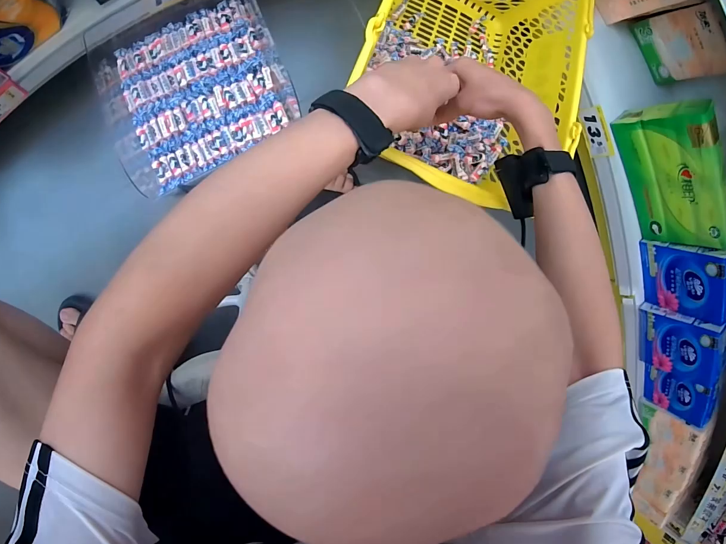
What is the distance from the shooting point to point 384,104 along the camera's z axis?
247 millimetres

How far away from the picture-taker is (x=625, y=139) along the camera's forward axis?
0.52 metres

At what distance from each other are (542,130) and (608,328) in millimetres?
193

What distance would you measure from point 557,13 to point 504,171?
0.39 m

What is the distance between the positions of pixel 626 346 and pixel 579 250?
2.184ft

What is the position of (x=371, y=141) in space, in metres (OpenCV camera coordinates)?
(0.006, -0.089, 0.239)

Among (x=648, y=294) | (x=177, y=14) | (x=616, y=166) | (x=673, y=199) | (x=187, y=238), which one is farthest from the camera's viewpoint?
(x=648, y=294)

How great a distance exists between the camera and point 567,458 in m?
0.22

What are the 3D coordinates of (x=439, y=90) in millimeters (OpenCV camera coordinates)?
(70, -166, 300)

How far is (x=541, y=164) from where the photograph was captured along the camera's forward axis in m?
0.30

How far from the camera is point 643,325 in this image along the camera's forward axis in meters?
0.66

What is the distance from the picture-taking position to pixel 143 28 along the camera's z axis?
1.352ft

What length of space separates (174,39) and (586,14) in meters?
0.64

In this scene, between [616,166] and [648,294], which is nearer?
[616,166]

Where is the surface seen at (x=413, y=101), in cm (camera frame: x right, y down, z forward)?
(4.0, -13.6, 26.9)

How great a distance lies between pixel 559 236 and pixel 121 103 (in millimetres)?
611

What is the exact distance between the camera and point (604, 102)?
53.3 centimetres

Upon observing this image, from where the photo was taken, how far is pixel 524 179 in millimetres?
329

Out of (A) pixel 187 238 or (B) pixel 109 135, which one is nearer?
(A) pixel 187 238

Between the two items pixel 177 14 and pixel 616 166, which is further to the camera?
pixel 616 166

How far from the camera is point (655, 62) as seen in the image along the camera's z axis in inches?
20.40

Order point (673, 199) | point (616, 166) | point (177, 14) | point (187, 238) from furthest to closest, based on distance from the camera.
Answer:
point (616, 166) > point (673, 199) > point (177, 14) > point (187, 238)

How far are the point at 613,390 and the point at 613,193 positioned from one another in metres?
0.52
